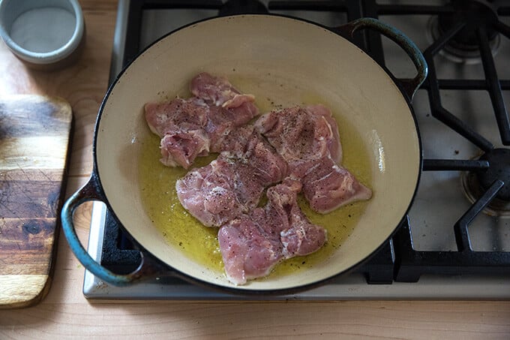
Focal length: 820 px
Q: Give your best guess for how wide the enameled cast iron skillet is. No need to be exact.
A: 0.28 m or so.
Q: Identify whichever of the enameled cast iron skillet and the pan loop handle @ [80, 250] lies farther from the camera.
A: The enameled cast iron skillet is the farther one.
